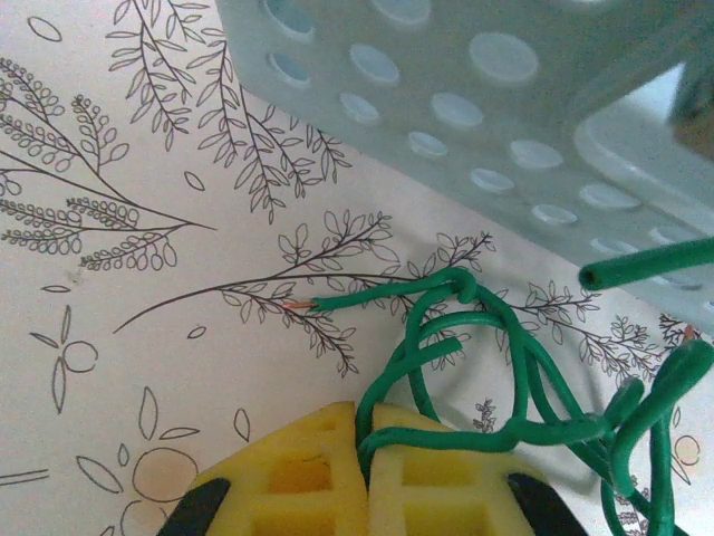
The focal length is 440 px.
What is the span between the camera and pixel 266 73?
0.086 metres

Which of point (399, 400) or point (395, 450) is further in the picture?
point (399, 400)

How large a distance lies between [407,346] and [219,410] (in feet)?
0.141

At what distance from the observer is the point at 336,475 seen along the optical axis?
6.5 cm

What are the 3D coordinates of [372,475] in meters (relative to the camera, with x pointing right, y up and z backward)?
(0.002, -0.030, -0.064)

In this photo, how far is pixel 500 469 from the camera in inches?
2.51

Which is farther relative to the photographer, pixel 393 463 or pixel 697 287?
pixel 697 287

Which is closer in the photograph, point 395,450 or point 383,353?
point 395,450

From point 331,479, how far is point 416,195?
6.6cm

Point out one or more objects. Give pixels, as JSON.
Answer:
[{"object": "green cable", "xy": [460, 286]}]

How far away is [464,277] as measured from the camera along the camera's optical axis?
0.102 m

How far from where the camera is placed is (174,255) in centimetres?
9.5

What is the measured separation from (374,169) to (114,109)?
60 mm

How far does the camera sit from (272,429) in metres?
0.094

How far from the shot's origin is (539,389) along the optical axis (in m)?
0.103

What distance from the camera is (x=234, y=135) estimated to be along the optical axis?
0.100 metres

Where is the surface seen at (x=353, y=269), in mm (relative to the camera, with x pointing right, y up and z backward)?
(-2, 0, -101)

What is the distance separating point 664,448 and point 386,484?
0.066m
